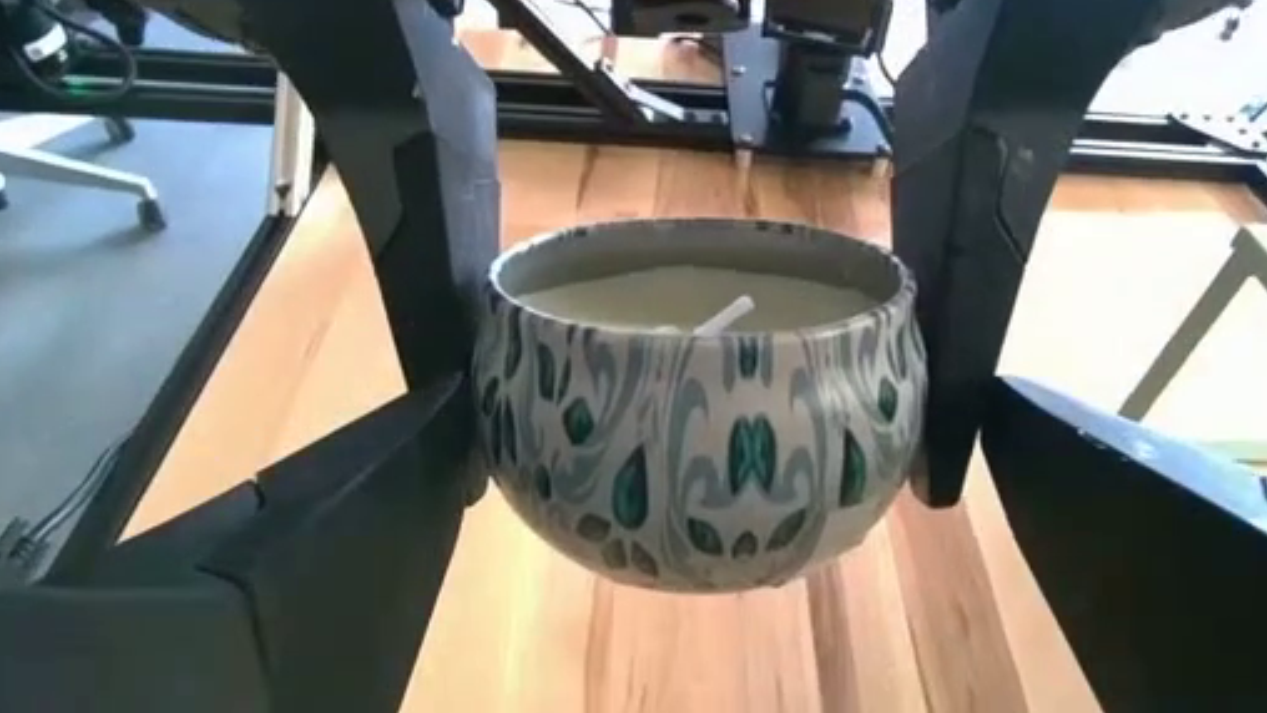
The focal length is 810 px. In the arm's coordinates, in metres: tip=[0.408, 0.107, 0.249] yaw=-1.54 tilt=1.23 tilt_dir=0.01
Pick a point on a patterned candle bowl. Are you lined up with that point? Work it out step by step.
Patterned candle bowl: at (704, 417)
Going straight down, the gripper lands: below the image
Error right in the image ≈ -0.007 m
Error up in the image ≈ -0.016 m (as if seen from straight overhead; perspective puts the point's pixel above the landing spot)
Image right, in the arm's axes = (cos(yaw), sin(yaw)) = (cos(-1.54), sin(-1.54)) = (0.031, -1.000)
Image up, in the arm's axes = (-sin(yaw), cos(yaw)) = (1.000, 0.031)
Move = error right · image right + error up · image up = -0.007 · (0.031, -1.000) + (-0.016) · (1.000, 0.031) = (-0.016, 0.007) m
Target = tip + move = (0.408, 0.107) + (-0.016, 0.007) = (0.392, 0.114) m
Length of the move = √((-0.016)² + 0.007²) = 0.017 m
Lined up (within 0.02 m)? 0.017 < 0.02, so yes
